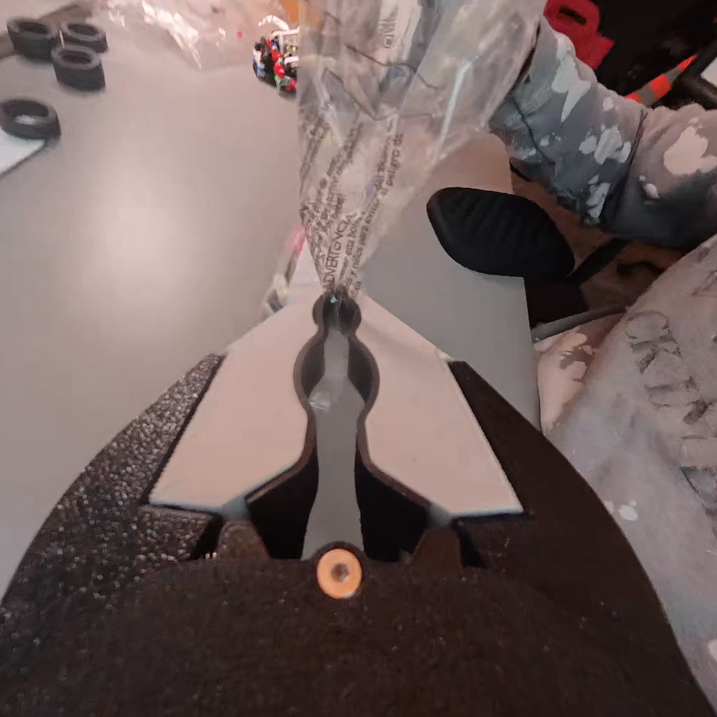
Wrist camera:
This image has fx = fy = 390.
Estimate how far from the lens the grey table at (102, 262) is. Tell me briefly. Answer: The camera is 274 millimetres from the grey table at (102, 262).
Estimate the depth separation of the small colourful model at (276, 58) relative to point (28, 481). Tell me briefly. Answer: Close to 250 millimetres.
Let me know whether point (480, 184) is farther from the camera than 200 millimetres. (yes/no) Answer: yes
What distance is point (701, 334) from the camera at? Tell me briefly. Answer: Close to 280 millimetres.
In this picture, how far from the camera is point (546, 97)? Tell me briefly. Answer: That's 328 millimetres.
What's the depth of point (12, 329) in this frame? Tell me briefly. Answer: I'd say 233 millimetres.
